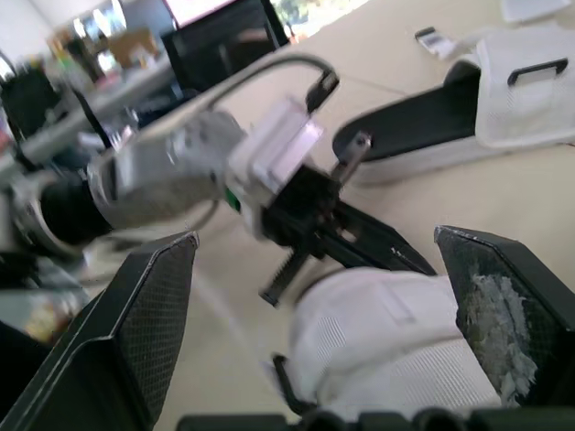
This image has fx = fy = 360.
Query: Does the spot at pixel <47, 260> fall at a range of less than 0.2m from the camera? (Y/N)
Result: N
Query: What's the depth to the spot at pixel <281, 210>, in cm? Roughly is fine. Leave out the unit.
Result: 21
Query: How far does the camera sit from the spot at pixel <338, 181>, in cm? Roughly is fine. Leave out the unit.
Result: 21
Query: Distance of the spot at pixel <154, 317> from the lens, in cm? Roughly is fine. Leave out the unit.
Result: 7
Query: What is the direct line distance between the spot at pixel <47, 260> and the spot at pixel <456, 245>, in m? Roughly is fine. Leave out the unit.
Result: 0.32
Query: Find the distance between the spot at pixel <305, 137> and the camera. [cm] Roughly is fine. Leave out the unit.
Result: 17
